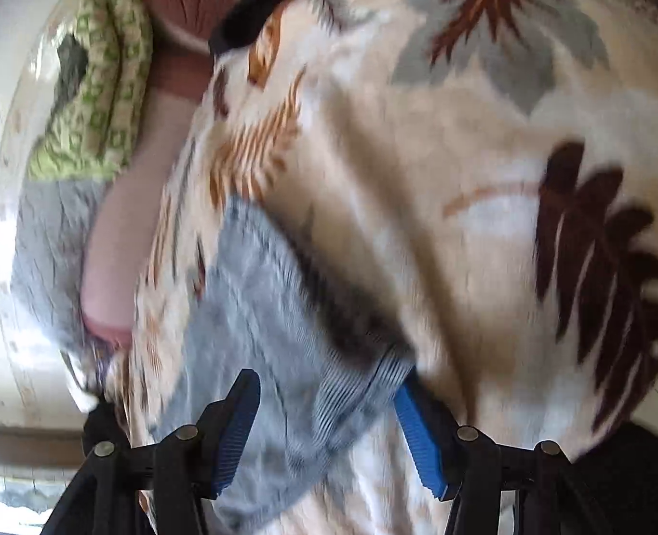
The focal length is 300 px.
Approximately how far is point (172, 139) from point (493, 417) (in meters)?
0.665

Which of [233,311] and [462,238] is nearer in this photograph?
[462,238]

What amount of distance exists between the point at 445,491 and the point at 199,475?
65mm

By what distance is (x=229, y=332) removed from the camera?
0.659 feet

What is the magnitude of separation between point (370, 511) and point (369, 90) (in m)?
0.227

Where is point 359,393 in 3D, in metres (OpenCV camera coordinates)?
(0.013, 0.051, 0.112)

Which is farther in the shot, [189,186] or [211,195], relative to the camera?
[189,186]

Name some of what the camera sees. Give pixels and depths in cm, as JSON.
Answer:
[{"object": "pants", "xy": [251, 294], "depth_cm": 18.0}, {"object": "blanket", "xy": [463, 173], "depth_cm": 10.3}]

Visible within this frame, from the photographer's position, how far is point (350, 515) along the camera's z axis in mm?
118

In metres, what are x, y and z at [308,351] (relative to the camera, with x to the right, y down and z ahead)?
(-0.009, 0.039, 0.135)

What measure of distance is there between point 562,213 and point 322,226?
116mm

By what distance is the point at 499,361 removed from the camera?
85 millimetres

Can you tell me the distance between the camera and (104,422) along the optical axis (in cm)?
68.4

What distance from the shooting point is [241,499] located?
17.1 centimetres

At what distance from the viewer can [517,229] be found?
3.40 inches

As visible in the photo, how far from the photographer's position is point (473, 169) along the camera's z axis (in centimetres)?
10.0

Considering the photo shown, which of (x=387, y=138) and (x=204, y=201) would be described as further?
(x=204, y=201)

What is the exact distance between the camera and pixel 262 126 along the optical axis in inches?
9.66
